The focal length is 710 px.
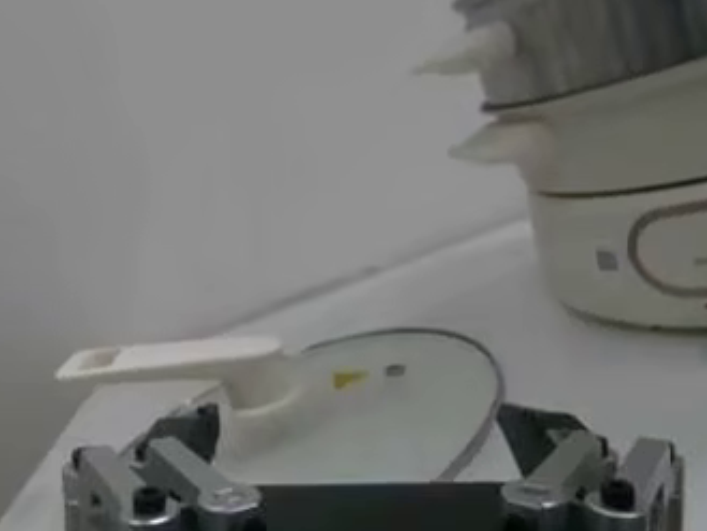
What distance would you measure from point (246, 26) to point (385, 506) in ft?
2.066

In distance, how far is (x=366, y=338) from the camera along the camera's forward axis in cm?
58.2

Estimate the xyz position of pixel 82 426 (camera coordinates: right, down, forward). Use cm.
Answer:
(-24.6, 14.6, 63.1)

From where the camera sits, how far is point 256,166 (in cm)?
74.8

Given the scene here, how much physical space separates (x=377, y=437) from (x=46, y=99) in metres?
0.528

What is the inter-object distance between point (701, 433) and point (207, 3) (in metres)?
0.592

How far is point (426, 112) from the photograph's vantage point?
0.743m

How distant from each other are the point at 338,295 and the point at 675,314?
40.7cm

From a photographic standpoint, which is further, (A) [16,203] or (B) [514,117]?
(A) [16,203]

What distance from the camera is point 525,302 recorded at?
1.760ft

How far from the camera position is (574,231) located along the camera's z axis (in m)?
0.421

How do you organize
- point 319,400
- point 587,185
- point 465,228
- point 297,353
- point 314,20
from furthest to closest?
point 465,228, point 314,20, point 297,353, point 319,400, point 587,185

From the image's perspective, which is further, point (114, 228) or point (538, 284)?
point (114, 228)

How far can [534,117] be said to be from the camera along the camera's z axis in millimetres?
413

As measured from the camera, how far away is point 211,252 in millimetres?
769

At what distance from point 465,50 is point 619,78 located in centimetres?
10.1

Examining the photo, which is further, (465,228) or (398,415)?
(465,228)

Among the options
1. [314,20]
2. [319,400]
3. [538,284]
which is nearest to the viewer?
[319,400]

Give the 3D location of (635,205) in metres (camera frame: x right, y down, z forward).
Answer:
(0.149, -0.032, 0.379)

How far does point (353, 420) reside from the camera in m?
0.436

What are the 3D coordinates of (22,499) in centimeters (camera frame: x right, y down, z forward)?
(-25.0, 17.7, 52.4)

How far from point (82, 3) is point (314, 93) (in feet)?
0.823

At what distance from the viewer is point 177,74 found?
2.355 feet
